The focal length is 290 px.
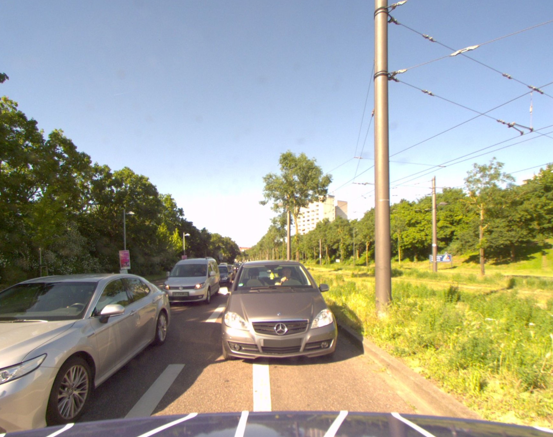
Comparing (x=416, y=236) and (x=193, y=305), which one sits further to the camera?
(x=416, y=236)

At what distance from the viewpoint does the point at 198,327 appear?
281 inches

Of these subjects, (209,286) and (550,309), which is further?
(209,286)

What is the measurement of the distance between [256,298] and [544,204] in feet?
157

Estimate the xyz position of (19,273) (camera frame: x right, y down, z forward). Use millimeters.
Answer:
(-15138, 3133, 15289)

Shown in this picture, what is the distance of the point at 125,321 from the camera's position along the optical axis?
390 cm

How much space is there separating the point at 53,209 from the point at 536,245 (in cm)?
5198

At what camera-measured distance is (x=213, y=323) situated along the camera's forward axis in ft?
25.0

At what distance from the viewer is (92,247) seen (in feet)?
82.7

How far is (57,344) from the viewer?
2.49 metres

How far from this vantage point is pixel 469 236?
128 ft

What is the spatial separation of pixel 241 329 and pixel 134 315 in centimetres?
170

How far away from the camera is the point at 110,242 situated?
87.3ft

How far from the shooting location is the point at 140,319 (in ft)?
14.0

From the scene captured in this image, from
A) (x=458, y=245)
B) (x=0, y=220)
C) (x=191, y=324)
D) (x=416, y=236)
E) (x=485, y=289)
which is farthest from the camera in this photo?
(x=416, y=236)

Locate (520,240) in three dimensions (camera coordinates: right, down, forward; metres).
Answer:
(26.48, 2.79, 35.25)

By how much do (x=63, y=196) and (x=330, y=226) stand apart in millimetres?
47979

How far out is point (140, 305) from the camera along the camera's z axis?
456 cm

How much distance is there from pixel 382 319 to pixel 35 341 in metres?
5.99

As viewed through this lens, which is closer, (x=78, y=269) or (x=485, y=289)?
(x=485, y=289)

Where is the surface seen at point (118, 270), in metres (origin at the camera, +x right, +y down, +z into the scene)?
(-15.59, 5.02, 26.71)

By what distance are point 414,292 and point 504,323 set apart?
5.29 metres

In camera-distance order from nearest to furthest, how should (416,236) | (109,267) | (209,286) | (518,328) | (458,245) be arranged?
1. (518,328)
2. (209,286)
3. (109,267)
4. (458,245)
5. (416,236)
